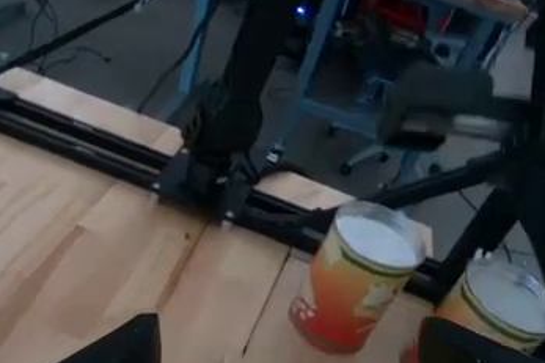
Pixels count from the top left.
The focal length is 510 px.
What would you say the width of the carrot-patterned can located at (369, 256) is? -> 6.2 cm
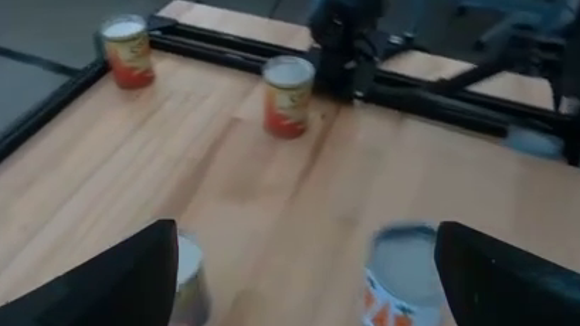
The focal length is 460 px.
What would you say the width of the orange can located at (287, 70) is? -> 6.1 cm
